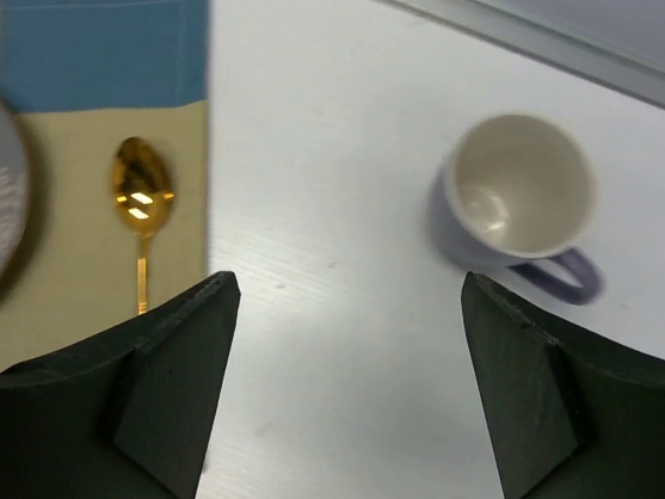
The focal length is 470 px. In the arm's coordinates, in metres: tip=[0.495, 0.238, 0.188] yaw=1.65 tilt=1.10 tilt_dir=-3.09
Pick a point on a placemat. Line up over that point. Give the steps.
Placemat: pixel (97, 65)
Spot straight below the gripper: (335, 310)
Gap right in the picture ≈ -0.183 m
Gap up in the picture ≈ 0.182 m
Picture right, in the arm's axes = (cos(yaw), sin(yaw)) = (cos(1.65), sin(1.65)) = (-0.079, 0.997)
Picture up, in the arm's axes = (-sin(yaw), cos(yaw)) = (-0.997, -0.079)
Move = gap right × picture right + gap up × picture up = -0.183 × (-0.079, 0.997) + 0.182 × (-0.997, -0.079) = (-0.167, -0.197) m
Goal = tip + move = (0.495, 0.238) + (-0.167, -0.197) = (0.328, 0.041) m
Distance to move = √((-0.167)² + (-0.197)²) = 0.258 m
Lined up to begin with (within 0.02 m)? 0.258 ≥ 0.02, so no
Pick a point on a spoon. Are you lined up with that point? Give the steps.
Spoon: pixel (142, 190)
Spot straight below the gripper: (335, 310)
Gap right in the picture ≈ -0.131 m
Gap up in the picture ≈ 0.078 m
Picture right, in the arm's axes = (cos(yaw), sin(yaw)) = (cos(1.65), sin(1.65)) = (-0.079, 0.997)
Picture up, in the arm's axes = (-sin(yaw), cos(yaw)) = (-0.997, -0.079)
Move = gap right × picture right + gap up × picture up = -0.131 × (-0.079, 0.997) + 0.078 × (-0.997, -0.079) = (-0.067, -0.137) m
Goal = tip + move = (0.495, 0.238) + (-0.067, -0.137) = (0.428, 0.101) m
Distance to move = √((-0.067)² + (-0.137)²) = 0.153 m
Lined up (within 0.02 m)? 0.153 ≥ 0.02, so no
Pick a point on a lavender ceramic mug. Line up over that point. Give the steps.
Lavender ceramic mug: pixel (530, 192)
Spot straight below the gripper: (335, 310)
Gap right in the picture ≈ 0.123 m
Gap up in the picture ≈ 0.071 m
Picture right, in the arm's axes = (cos(yaw), sin(yaw)) = (cos(1.65), sin(1.65)) = (-0.079, 0.997)
Picture up, in the arm's axes = (-sin(yaw), cos(yaw)) = (-0.997, -0.079)
Move = gap right × picture right + gap up × picture up = 0.123 × (-0.079, 0.997) + 0.071 × (-0.997, -0.079) = (-0.081, 0.117) m
Goal = tip + move = (0.495, 0.238) + (-0.081, 0.117) = (0.414, 0.355) m
Distance to move = √((-0.081)² + 0.117²) = 0.142 m
Lined up to begin with (within 0.02 m)? 0.142 ≥ 0.02, so no
